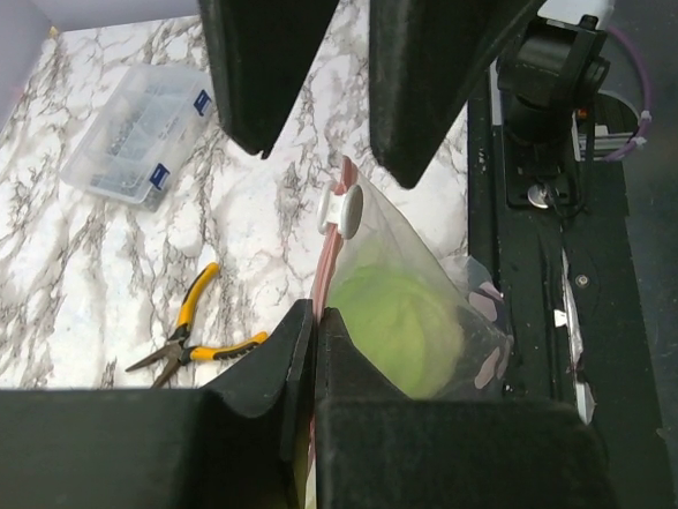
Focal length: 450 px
**Question:** Say the depth of pixel (8, 381). (in centimeters)
**Answer:** 51.0

**Question:** how far away is pixel (524, 373) from the camera in this shot
(in centimeters)
**Answer:** 40.9

**Question:** distance from camera to pixel (225, 57)? (in centimeters)
**Answer:** 9.4

**Question:** Farther one, pixel (255, 98) or pixel (601, 188)?
**Answer:** pixel (601, 188)

